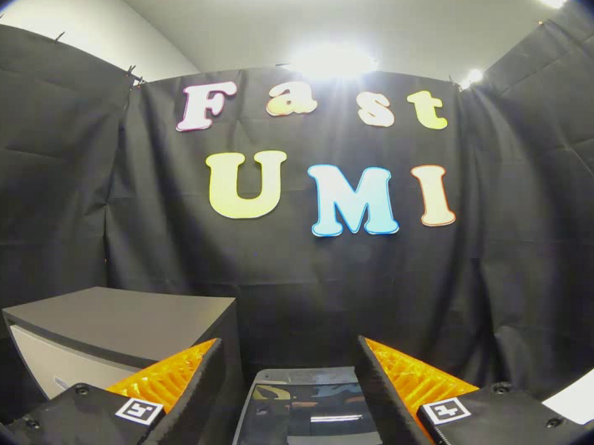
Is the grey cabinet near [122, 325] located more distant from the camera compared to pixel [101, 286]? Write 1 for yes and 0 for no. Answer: 0
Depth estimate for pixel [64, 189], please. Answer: 751 mm
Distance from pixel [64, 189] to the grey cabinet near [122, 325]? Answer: 818 mm
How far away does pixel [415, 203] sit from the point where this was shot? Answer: 1040 mm
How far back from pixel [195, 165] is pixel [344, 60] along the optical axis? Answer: 1259 mm
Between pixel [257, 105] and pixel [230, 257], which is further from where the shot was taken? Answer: pixel [257, 105]
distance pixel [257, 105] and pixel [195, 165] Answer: 439 mm
